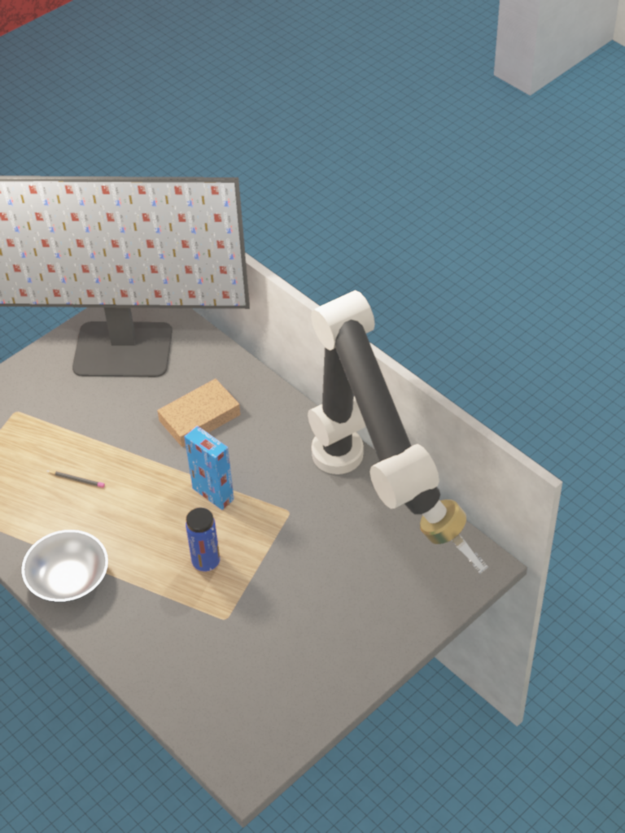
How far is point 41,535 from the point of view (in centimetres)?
306.7

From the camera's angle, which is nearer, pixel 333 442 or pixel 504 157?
pixel 333 442

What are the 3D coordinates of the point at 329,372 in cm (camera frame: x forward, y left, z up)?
(291.8, -3.3, 8.7)

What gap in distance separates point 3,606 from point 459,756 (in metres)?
1.245

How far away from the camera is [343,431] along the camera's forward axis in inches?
120.42

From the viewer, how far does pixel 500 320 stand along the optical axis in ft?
14.514

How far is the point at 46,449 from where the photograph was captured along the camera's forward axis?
3.218m

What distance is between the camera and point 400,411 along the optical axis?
3097 mm

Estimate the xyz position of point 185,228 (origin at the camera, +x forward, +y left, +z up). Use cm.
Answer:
(309.6, 27.1, 39.9)

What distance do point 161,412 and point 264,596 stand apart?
52.2cm

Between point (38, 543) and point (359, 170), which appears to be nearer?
point (38, 543)

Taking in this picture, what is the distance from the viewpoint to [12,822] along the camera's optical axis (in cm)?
342.2

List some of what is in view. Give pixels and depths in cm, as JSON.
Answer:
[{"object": "pencil", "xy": [77, 478], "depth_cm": 315.0}]

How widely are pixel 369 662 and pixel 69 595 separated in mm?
629

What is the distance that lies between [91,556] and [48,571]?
9.3 centimetres

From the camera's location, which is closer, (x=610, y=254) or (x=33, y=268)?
(x=33, y=268)

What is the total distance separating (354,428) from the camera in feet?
10.075

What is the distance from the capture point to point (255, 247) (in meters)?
4.662
